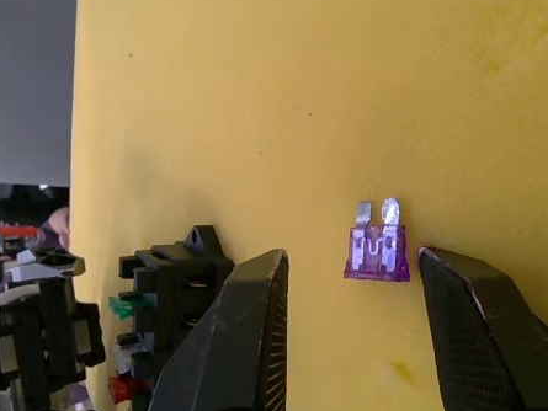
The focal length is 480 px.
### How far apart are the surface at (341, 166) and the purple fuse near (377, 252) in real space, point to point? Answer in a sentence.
The straight-line distance between the surface at (341, 166) and the purple fuse near (377, 252) is 2.7 centimeters.

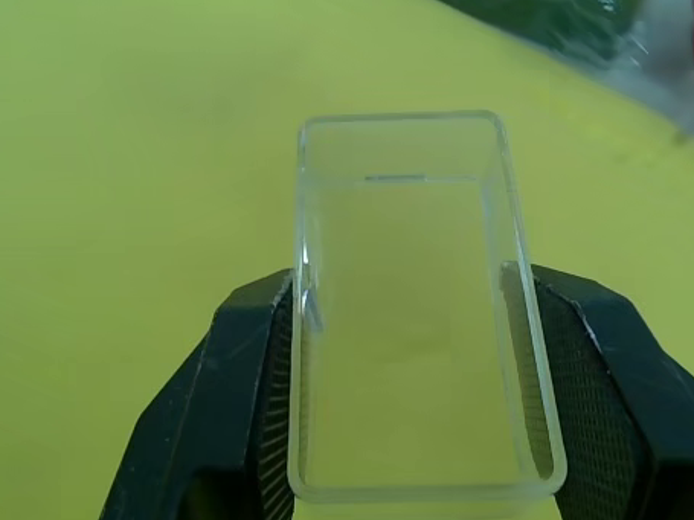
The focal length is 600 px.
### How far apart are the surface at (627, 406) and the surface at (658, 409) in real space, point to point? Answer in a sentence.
The straight-line distance between the surface at (627, 406) and the surface at (658, 409) is 0.3 centimeters.

